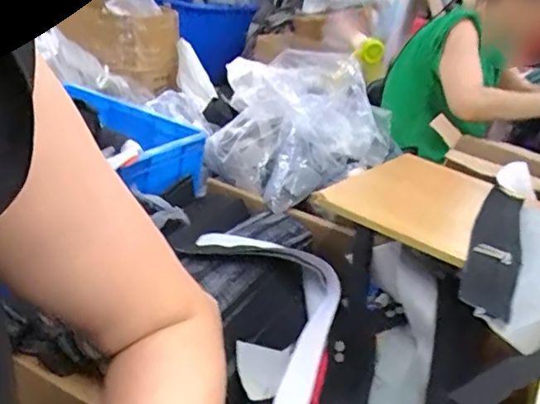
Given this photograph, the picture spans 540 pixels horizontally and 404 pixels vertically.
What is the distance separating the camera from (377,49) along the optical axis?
1.863 m

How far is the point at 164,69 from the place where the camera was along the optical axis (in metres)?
2.128

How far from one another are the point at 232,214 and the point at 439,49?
678 millimetres

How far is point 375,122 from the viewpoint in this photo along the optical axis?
37.11 inches

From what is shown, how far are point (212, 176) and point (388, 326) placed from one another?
0.477 meters

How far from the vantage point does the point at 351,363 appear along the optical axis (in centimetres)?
63.3

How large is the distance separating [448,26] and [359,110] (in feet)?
1.524

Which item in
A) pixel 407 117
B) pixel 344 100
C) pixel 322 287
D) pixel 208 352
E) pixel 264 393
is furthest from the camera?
pixel 407 117

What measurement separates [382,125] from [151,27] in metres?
1.446

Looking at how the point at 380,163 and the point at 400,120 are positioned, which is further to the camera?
the point at 400,120

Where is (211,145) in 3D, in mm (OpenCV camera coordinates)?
(-109, -106, 1034)

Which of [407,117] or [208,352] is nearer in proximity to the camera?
[208,352]

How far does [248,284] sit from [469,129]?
0.907 metres

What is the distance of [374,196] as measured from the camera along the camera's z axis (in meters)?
0.835

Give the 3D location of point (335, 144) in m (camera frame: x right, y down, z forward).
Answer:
(0.114, -0.101, 0.971)

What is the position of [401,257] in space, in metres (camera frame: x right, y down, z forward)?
(0.157, 0.066, 0.661)

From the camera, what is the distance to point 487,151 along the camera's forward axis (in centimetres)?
118.0

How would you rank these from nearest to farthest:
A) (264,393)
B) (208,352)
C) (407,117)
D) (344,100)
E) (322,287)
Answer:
1. (208,352)
2. (264,393)
3. (322,287)
4. (344,100)
5. (407,117)

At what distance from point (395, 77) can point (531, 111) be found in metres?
0.331

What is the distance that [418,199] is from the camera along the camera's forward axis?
2.537 feet

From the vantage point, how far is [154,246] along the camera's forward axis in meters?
0.346

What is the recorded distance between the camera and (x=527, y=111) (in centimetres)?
134.4

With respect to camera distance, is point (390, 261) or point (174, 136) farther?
point (174, 136)
